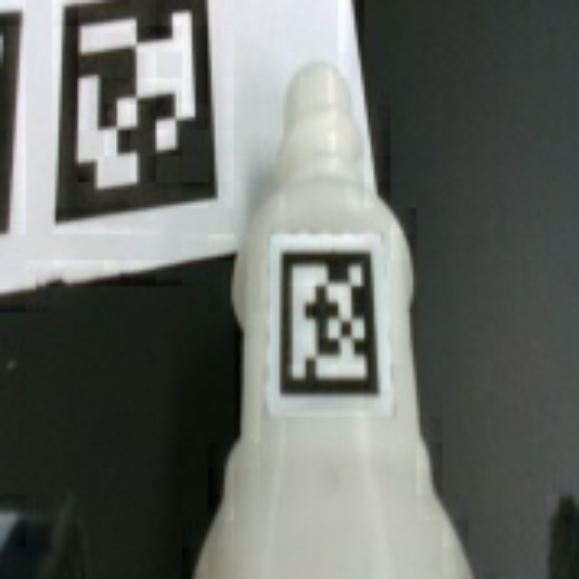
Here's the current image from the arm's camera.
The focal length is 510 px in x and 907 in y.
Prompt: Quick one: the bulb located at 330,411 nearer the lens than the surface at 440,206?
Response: Yes

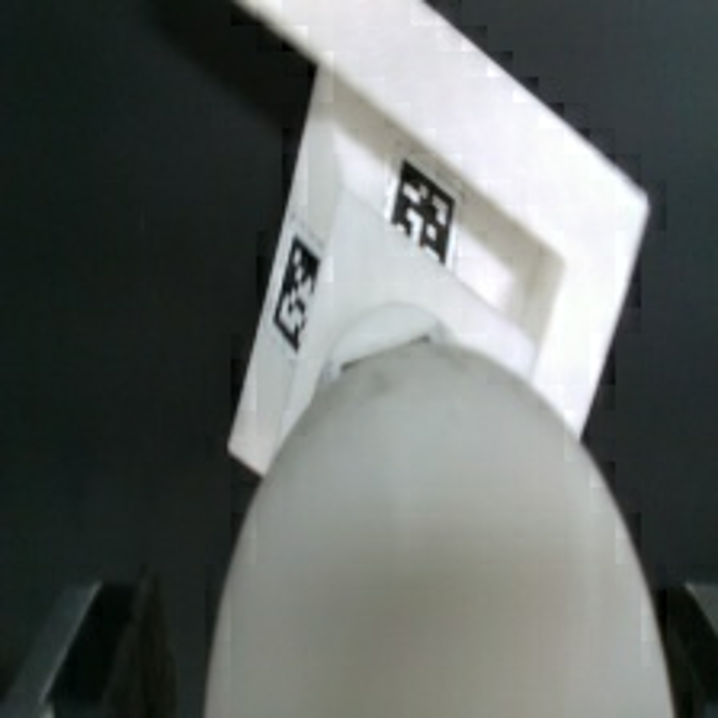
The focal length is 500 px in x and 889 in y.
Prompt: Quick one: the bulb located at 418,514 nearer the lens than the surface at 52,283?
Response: Yes

